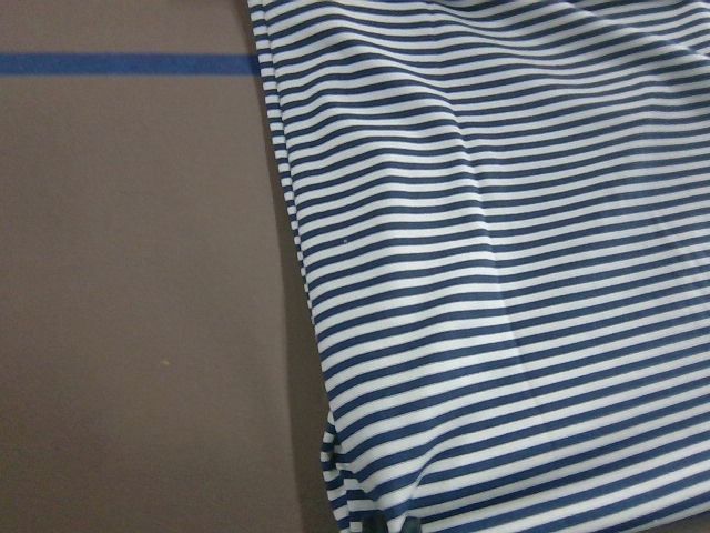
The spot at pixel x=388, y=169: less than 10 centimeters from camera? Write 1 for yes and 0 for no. 0
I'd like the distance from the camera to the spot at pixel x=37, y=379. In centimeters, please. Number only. 17
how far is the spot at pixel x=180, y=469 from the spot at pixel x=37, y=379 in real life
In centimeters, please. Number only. 6
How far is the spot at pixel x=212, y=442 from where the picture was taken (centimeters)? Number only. 18
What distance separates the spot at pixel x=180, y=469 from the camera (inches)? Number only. 7
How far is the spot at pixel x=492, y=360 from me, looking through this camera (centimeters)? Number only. 20
